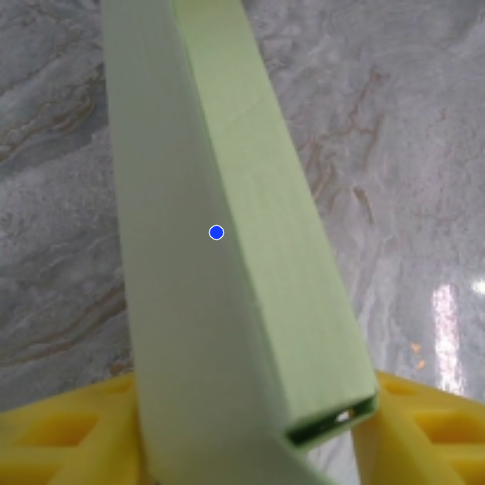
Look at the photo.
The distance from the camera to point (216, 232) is 71 millimeters.
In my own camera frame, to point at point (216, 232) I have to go up.
